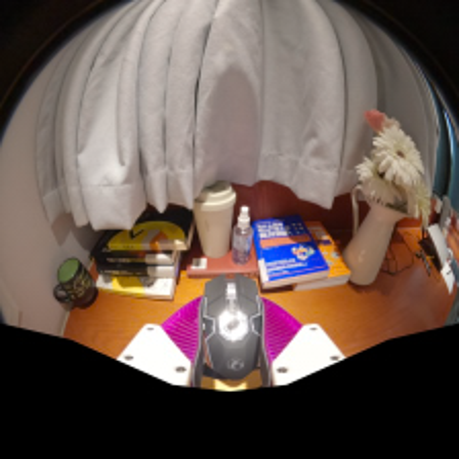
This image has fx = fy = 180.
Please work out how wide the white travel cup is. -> 7.4 centimeters, roughly.
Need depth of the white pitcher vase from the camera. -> About 32.3 centimeters from the camera.
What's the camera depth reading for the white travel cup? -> 32.6 centimeters from the camera.
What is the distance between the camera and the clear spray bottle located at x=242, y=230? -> Close to 35.4 centimeters.
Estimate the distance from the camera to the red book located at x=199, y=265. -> It's 40.2 centimeters away.
